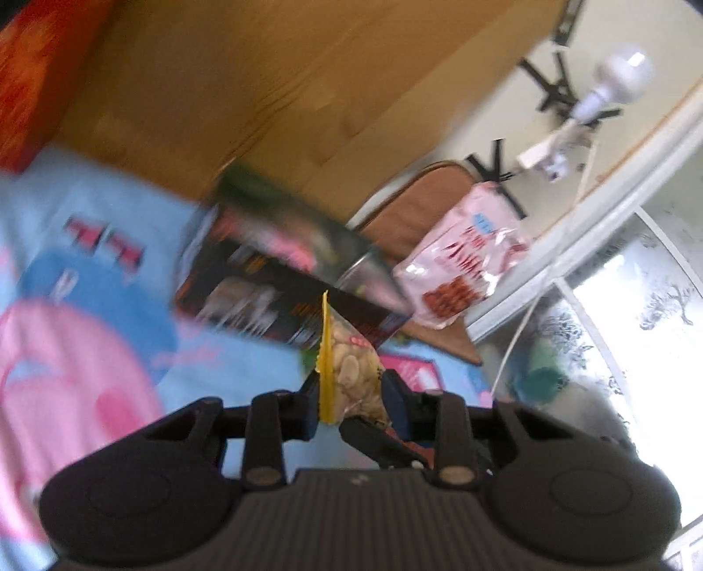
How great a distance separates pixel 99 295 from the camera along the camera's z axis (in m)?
0.169

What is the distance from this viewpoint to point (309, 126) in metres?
0.327

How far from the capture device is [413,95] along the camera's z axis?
0.316 metres

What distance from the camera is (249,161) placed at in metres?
0.344

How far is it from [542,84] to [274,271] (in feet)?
1.521

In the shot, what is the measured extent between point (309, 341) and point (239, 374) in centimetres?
7.2

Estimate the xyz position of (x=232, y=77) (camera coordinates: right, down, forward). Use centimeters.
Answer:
(-12.8, -22.5, 25.4)

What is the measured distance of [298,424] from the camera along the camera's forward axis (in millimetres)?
97

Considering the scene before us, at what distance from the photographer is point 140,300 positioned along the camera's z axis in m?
0.196

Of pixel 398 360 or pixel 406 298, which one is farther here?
pixel 398 360

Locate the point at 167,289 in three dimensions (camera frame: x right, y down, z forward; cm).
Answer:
(-14.7, -1.0, 22.1)

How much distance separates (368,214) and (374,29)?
0.263 metres

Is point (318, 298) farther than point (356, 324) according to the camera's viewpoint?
No

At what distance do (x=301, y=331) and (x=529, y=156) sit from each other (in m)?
0.429

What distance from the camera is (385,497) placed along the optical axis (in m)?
0.054

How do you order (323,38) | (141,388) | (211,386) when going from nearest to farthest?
(141,388) → (211,386) → (323,38)

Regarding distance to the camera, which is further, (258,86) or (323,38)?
(258,86)

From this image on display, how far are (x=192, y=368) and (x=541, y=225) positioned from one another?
0.683 metres

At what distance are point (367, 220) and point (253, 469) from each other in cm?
43.8

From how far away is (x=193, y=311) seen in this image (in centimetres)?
21.4

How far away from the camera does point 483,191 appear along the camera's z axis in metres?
0.401

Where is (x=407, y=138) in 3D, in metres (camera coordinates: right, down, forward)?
(0.059, -0.201, 0.365)

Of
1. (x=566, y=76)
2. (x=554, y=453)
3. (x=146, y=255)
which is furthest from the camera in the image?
(x=566, y=76)
